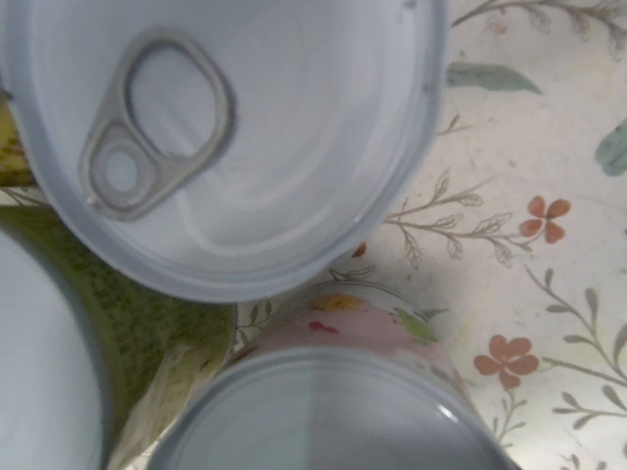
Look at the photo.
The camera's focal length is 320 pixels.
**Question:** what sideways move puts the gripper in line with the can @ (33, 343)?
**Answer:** 61 millimeters left.

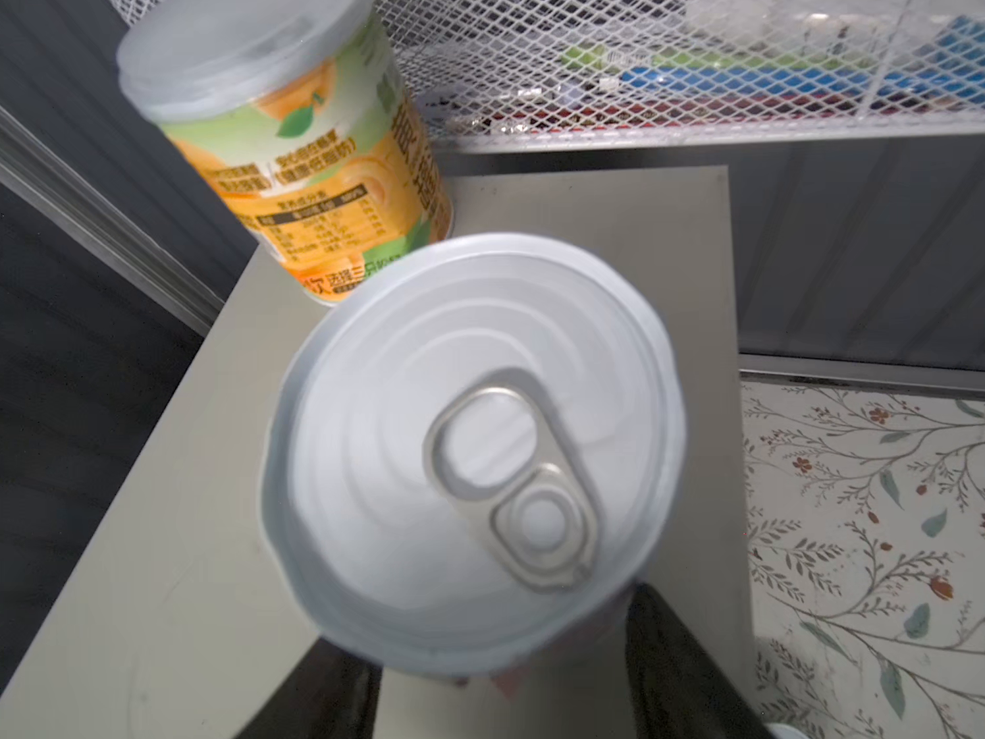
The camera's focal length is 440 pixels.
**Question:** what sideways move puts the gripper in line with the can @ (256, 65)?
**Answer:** 62 millimeters left.

